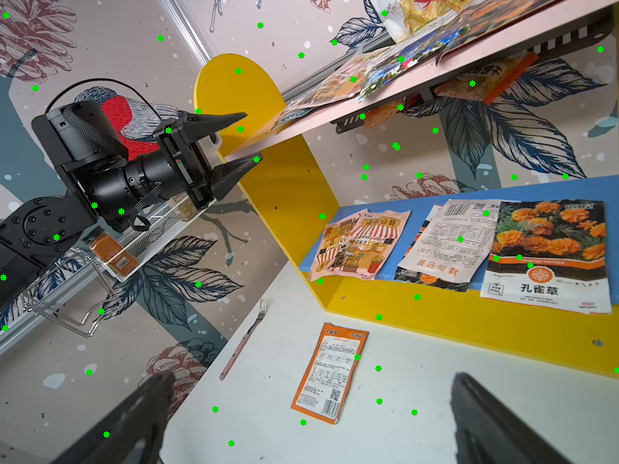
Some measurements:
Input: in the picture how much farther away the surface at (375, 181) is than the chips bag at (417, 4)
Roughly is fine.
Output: The depth of the surface at (375, 181) minus the depth of the chips bag at (417, 4) comes out to 16 inches.
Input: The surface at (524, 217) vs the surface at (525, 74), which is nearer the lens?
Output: Of the surface at (524, 217) and the surface at (525, 74), the one in front from the camera's view is the surface at (524, 217).
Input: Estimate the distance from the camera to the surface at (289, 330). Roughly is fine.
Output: The surface at (289, 330) has a depth from the camera of 28 inches.
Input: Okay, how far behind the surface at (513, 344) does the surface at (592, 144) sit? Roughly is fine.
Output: How much farther the surface at (592, 144) is than the surface at (513, 344) from the camera: 3 inches.
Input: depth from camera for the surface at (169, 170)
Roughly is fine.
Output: The range from the camera to the surface at (169, 170) is 13 inches.
